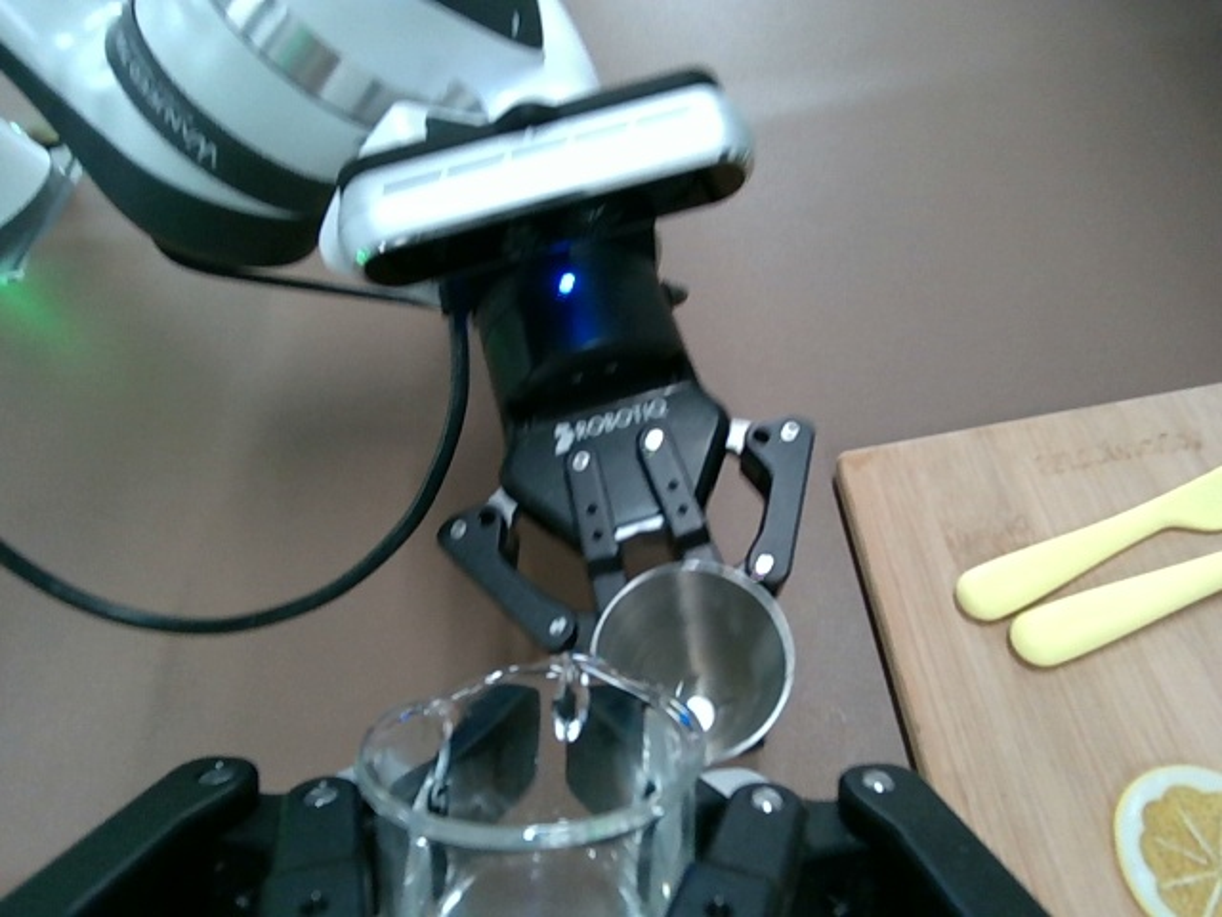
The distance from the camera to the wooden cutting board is 0.271 metres.
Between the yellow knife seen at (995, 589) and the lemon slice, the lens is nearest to the lemon slice.
